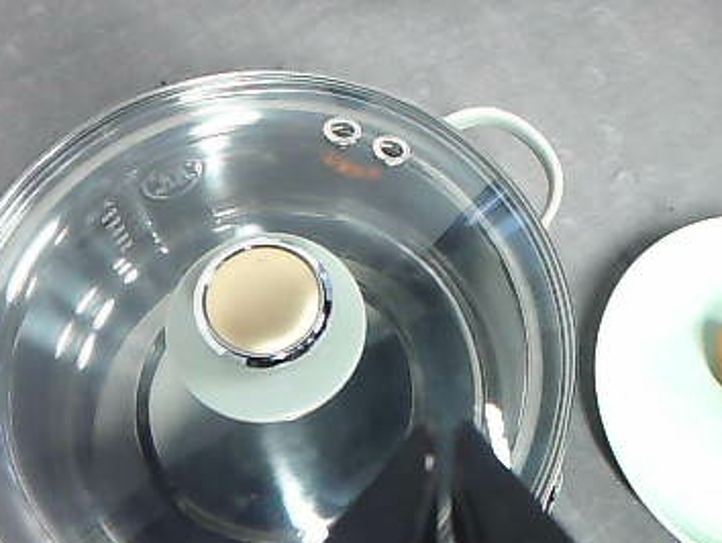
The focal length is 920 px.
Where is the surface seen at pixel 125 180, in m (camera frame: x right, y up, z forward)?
(-0.101, 0.040, 0.412)

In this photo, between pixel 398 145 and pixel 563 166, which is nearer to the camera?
pixel 398 145

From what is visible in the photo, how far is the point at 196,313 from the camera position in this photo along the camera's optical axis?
1.053 ft

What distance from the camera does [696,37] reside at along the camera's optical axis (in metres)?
0.598

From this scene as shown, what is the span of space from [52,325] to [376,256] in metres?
0.155

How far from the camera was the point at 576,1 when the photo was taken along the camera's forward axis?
0.605m

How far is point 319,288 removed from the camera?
1.058ft

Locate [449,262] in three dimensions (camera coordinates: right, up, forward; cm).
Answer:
(4.3, 0.4, 45.3)

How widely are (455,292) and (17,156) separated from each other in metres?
0.269

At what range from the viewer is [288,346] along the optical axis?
31.6cm

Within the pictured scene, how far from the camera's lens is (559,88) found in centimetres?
58.1

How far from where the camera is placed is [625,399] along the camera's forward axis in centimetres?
50.9

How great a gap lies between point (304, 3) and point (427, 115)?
23.3 cm

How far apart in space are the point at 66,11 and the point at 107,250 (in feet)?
0.763

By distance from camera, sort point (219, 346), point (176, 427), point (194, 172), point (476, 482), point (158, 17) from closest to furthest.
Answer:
point (476, 482) → point (219, 346) → point (194, 172) → point (176, 427) → point (158, 17)

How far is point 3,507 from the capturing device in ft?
1.173

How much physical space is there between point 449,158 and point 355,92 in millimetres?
50

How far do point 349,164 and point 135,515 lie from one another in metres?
0.187

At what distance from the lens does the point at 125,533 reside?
42.6 cm

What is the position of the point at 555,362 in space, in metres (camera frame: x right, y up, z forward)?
(0.081, -0.038, 0.381)

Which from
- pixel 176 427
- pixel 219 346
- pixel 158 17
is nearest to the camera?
pixel 219 346

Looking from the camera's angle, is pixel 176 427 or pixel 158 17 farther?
pixel 158 17

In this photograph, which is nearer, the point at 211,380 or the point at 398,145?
the point at 211,380
